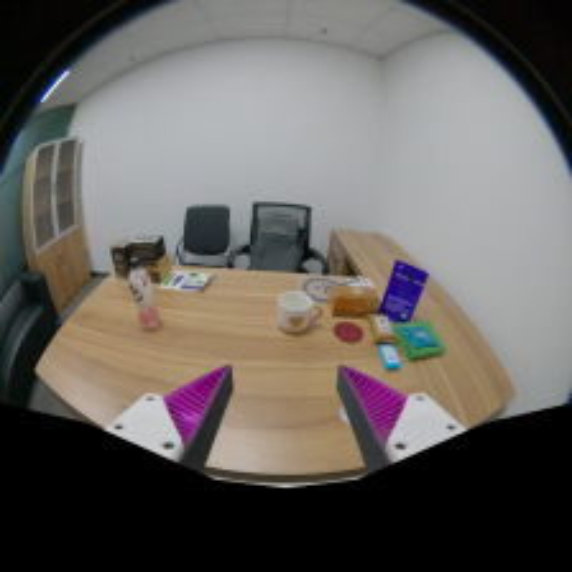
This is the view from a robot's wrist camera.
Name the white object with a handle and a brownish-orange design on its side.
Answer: A mug
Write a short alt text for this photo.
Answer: A robot gripper faces a wooden desk scattered with small items in a white-walled office.
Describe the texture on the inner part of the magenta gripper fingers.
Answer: They have a row of thin parallel ribs.
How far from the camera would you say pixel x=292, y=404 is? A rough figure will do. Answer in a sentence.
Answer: Measured from the camera, pixel x=292, y=404 is 414 millimetres away.
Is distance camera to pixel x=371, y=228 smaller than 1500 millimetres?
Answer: Nope
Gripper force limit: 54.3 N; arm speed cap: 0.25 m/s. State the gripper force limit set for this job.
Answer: The gripper force limit is 54.3 N.
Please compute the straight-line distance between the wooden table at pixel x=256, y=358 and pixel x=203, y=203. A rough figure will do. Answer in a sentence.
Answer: Taking depth into account, the wooden table at pixel x=256, y=358 and pixel x=203, y=203 are 1687 millimetres apart.
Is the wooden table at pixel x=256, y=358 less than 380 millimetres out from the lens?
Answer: Nope
